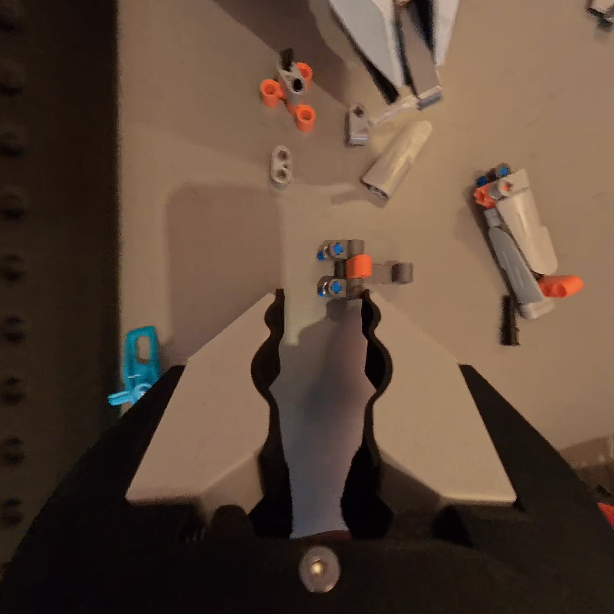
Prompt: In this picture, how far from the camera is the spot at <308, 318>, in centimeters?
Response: 16.0 cm

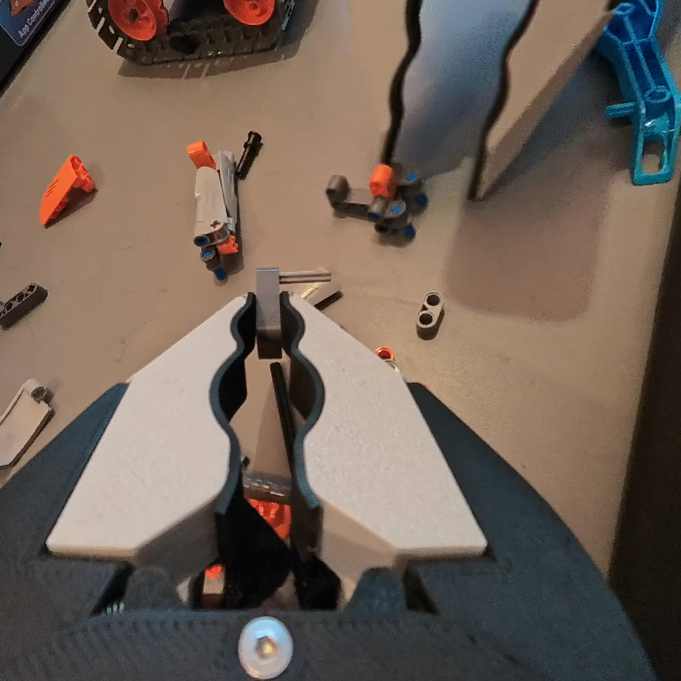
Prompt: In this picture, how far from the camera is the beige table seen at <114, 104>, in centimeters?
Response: 26.4 cm

